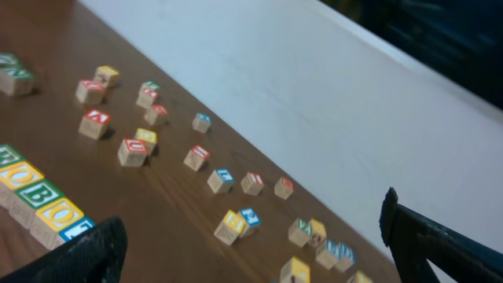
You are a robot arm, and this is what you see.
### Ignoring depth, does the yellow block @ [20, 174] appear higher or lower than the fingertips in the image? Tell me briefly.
In the image, the yellow block @ [20, 174] appears higher than the fingertips.

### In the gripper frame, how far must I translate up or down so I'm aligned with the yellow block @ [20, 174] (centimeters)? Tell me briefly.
It's 6.3 centimeters down.

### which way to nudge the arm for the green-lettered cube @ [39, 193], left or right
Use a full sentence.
Compared with the jaws, the green-lettered cube @ [39, 193] is off to the left.

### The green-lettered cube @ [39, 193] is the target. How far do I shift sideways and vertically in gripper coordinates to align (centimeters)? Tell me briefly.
The gripper should go 20.4 centimeters left and 7.8 centimeters down.

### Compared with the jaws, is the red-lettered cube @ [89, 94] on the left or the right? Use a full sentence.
From the hand's current position, the red-lettered cube @ [89, 94] is to the left.

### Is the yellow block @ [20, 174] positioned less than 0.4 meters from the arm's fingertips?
yes

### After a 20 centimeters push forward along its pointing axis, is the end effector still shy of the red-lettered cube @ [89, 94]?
yes

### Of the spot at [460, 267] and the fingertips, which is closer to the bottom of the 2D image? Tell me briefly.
The spot at [460, 267] is closer to the bottom edge than the fingertips.

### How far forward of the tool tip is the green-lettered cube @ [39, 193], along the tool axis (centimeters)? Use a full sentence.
Depth-wise, along the approach, the green-lettered cube @ [39, 193] lies in front of the fingers by 12.8 centimeters.

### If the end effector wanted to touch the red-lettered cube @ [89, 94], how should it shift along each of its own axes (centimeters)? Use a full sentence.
The gripper should go 27.4 centimeters left, 3.7 centimeters down and 35.1 centimeters forward.

